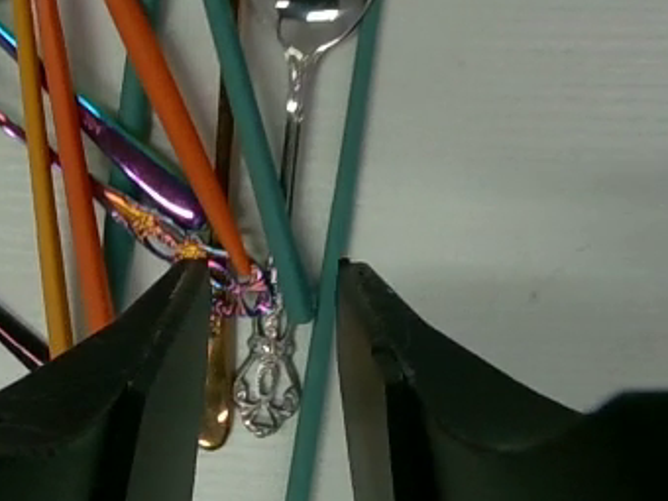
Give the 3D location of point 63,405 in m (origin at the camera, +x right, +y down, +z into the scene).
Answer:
(-0.027, 0.016, 0.079)

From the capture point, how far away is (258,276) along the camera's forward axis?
0.720ft

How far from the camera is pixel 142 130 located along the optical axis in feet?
0.703

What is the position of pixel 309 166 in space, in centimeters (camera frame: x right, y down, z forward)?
(-0.7, -2.4, 21.5)

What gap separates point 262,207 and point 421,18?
6.6 centimetres

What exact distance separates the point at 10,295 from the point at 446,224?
0.432 ft

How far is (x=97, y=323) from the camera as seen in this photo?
0.218 meters

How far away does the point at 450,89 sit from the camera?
20.7 centimetres

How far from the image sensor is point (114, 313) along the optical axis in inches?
8.99

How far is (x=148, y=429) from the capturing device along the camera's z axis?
0.231ft

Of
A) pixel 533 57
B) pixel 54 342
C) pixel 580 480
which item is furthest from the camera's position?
pixel 54 342

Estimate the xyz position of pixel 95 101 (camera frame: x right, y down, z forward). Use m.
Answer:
(-0.068, -0.042, 0.214)

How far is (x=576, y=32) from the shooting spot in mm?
202

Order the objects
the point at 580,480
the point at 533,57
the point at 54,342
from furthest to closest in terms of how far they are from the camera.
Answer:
1. the point at 54,342
2. the point at 533,57
3. the point at 580,480

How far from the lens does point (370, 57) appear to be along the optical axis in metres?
0.204

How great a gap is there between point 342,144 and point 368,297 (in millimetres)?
99

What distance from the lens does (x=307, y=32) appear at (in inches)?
7.85

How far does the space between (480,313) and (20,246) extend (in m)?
0.136

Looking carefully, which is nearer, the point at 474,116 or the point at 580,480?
the point at 580,480

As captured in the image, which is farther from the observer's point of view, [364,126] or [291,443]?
[291,443]

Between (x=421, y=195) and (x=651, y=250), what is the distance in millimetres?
63

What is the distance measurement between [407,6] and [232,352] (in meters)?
0.111

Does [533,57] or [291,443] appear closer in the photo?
[533,57]
